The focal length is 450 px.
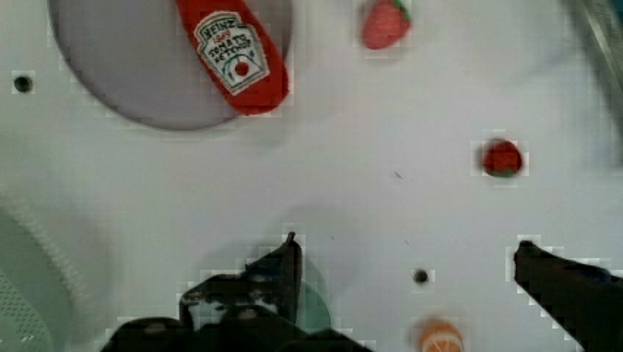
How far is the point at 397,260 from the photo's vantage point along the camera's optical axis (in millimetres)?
497

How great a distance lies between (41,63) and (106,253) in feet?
0.68

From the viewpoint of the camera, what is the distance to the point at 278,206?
0.50 metres

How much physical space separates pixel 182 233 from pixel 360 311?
0.696 feet

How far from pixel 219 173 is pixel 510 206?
0.32 metres

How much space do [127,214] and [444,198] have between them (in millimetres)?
352

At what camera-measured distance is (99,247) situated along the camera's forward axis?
50.3cm

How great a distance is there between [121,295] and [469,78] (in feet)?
1.45

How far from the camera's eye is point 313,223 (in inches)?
19.73

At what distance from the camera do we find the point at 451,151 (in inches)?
19.67

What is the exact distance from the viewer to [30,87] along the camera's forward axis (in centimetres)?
46.1

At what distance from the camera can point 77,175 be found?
496mm

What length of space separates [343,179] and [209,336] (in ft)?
1.33

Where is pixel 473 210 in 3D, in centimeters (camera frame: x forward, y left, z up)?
(50.1, -17.3, -4.4)

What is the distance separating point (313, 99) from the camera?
18.75 inches

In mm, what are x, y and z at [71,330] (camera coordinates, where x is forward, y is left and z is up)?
(494, 267, -175)

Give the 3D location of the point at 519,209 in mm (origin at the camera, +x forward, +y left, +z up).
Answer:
(500, -222, -42)

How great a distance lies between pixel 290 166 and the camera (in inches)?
19.57
